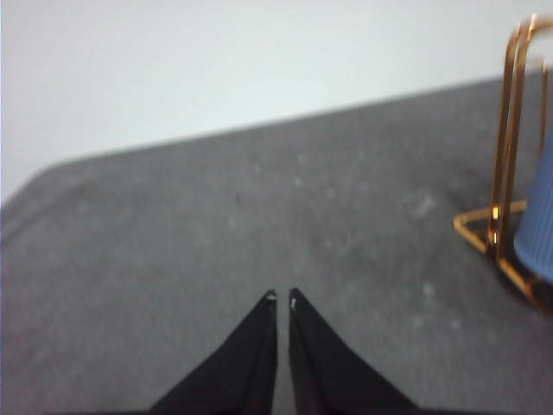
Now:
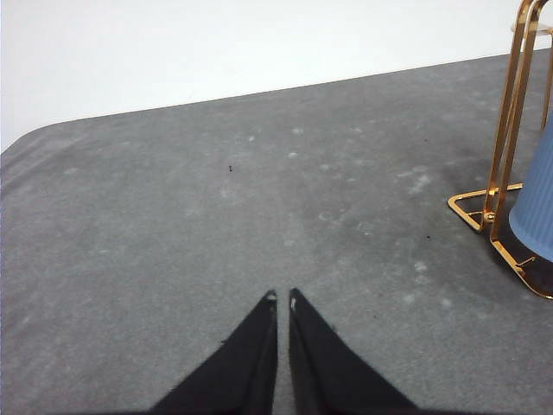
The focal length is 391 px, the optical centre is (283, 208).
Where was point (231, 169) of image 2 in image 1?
[238, 198]
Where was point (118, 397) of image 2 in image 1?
out of view
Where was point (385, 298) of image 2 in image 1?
[394, 322]
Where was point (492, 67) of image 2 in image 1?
[491, 88]
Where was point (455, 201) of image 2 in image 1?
[461, 223]
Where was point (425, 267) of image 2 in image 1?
[433, 290]
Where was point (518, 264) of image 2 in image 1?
[526, 284]
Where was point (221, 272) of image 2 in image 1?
[231, 301]
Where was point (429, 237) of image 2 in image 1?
[435, 260]
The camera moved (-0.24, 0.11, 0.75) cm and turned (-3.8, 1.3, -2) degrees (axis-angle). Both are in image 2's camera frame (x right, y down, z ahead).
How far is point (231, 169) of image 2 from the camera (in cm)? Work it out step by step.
Same point in image 1: (238, 198)
Lens distortion: small
Corrected for the turn = (238, 198) rotated by (3.8, -1.3, 2) degrees = (230, 170)
Parallax in x = 230 - 231 = -1 px, too small to triangulate
Depth by eye ≈ 46.3 cm
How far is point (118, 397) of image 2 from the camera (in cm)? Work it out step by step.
Same point in image 1: out of view, so can't triangulate
Depth by eye ≈ 23.5 cm
